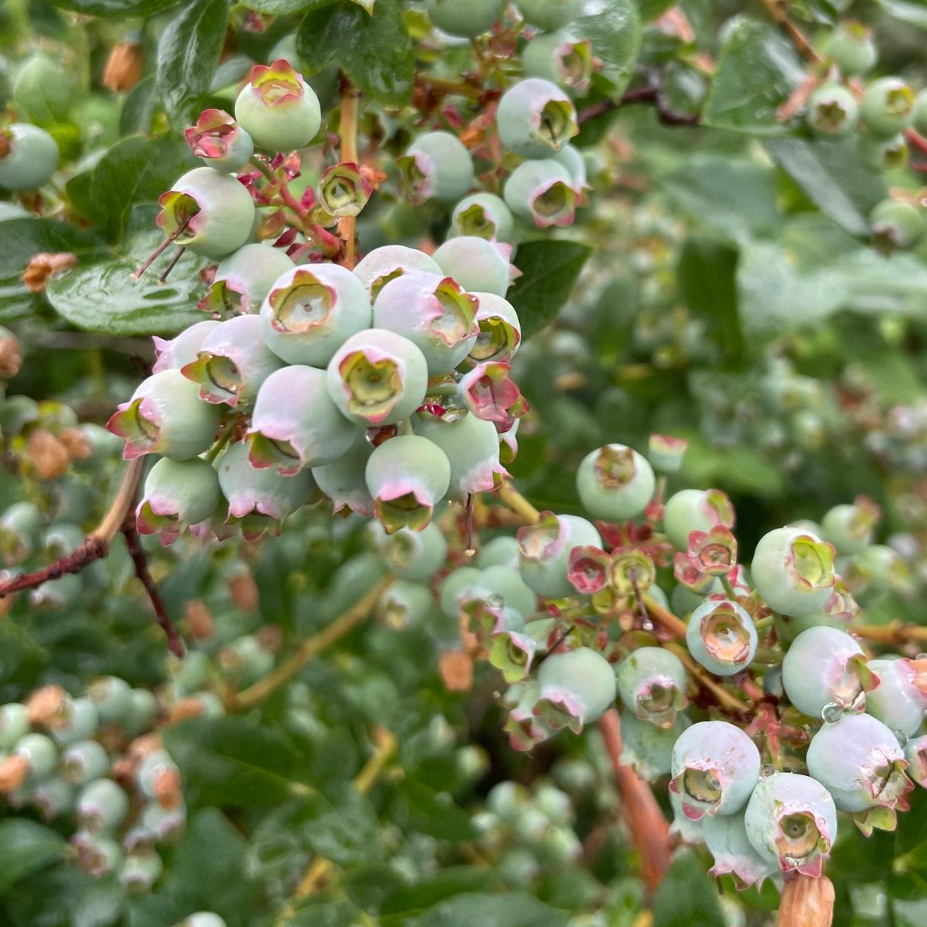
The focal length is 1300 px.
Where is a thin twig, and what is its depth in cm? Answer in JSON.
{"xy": [149, 585], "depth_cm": 16.6}
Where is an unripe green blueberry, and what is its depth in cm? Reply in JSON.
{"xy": [166, 418], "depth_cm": 13.7}
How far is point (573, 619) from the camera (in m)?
0.163
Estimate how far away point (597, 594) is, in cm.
16.2
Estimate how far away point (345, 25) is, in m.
0.166
